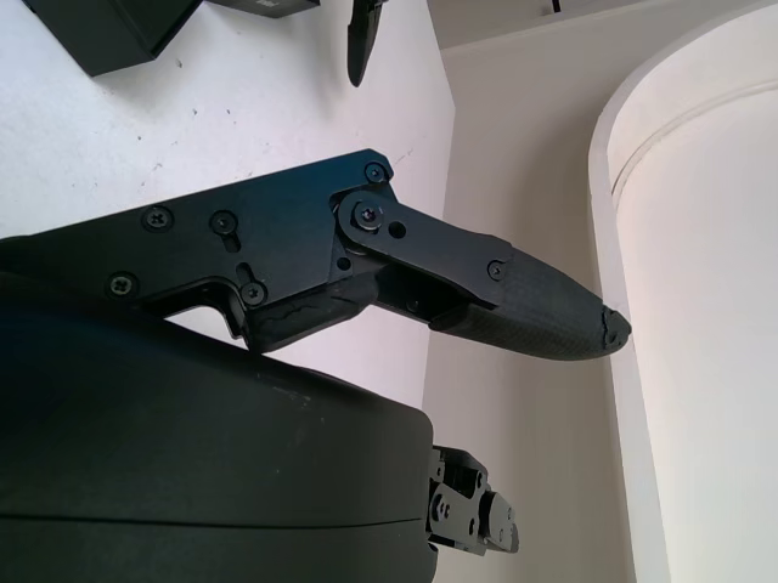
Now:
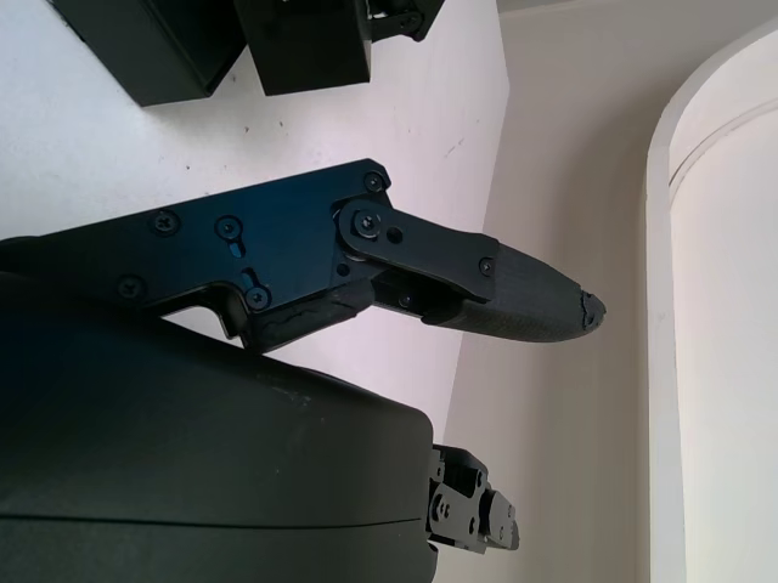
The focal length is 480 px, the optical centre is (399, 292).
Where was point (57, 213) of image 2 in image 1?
[9, 162]
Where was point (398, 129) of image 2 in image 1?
[346, 132]
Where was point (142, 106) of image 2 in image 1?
[91, 75]
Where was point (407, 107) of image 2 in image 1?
[354, 113]
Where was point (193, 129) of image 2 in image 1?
[142, 104]
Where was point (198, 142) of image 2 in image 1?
[147, 117]
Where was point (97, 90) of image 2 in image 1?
[47, 56]
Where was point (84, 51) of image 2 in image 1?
[32, 18]
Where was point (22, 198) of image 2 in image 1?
out of view
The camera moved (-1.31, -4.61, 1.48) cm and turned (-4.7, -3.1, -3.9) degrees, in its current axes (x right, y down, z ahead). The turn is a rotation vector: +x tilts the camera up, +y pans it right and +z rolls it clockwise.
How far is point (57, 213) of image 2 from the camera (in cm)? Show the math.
Same point in image 1: (9, 162)
Lens distortion: small
With the camera's turn undone = (9, 162) rotated by (4.7, 3.1, 3.9) degrees = (51, 100)
Shift in y = 100 - 213 = -113 px
Pixels from centre = 100 - 292 = -192 px
Depth = (focal length * move down - pixels from centre * move ahead) / shift = (480 * (-4.61) - (-192) * 1.48) / (-113) = (-2212.8 - (-284.16)) / (-113) = -1928.64 / (-113) = 17.1 cm
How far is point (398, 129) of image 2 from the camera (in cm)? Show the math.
Same point in image 1: (346, 132)
Lens distortion: small
With the camera's turn undone = (346, 132) rotated by (4.7, 3.1, 3.9) degrees = (384, 85)
Shift in y = 85 - 129 = -44 px
Pixels from centre = 85 - 292 = -207 px
Depth = (focal length * move down - pixels from centre * move ahead) / shift = (480 * (-4.61) - (-207) * 1.48) / (-44) = (-2212.8 - (-306.36)) / (-44) = -1906.44 / (-44) = 43.3 cm
